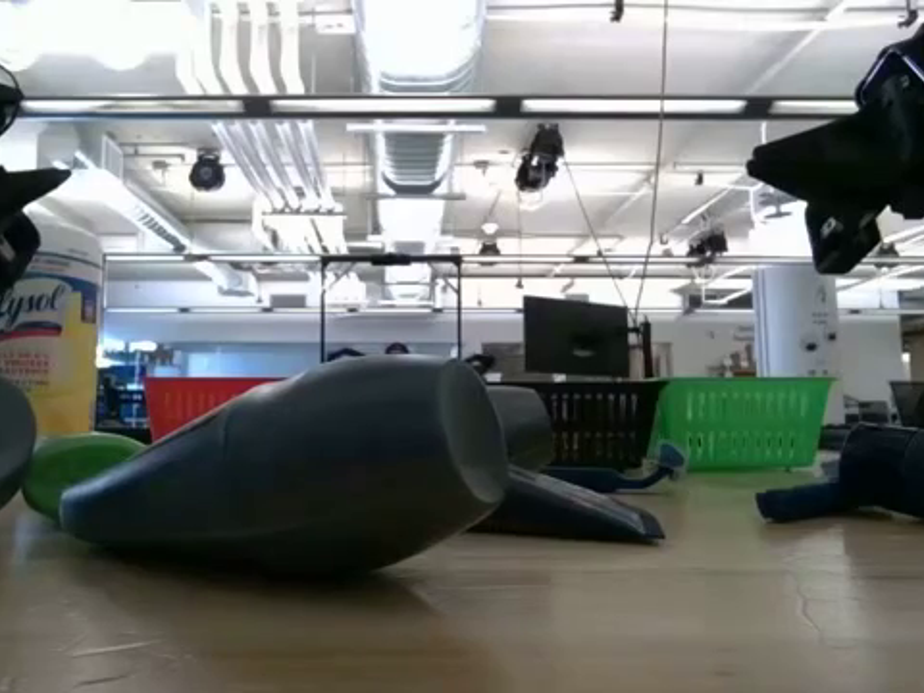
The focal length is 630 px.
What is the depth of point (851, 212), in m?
0.389
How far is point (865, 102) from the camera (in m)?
0.426
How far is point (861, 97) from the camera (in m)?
0.428
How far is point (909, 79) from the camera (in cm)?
38.9
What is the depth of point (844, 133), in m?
0.373
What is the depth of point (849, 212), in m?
0.390
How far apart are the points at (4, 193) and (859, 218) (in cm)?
52.4
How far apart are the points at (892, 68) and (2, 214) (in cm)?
56.0
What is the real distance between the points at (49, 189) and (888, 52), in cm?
52.7
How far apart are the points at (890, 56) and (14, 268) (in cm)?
59.2
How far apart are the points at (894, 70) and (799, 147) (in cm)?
9.3
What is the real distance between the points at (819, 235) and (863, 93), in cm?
9.7
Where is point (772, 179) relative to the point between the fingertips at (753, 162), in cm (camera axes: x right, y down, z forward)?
1.1, 1.1, -0.1
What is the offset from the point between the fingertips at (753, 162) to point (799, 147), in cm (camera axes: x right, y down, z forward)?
1.9, -0.5, -1.6
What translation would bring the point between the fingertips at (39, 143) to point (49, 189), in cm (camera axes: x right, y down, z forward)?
-0.3, 2.3, 1.5
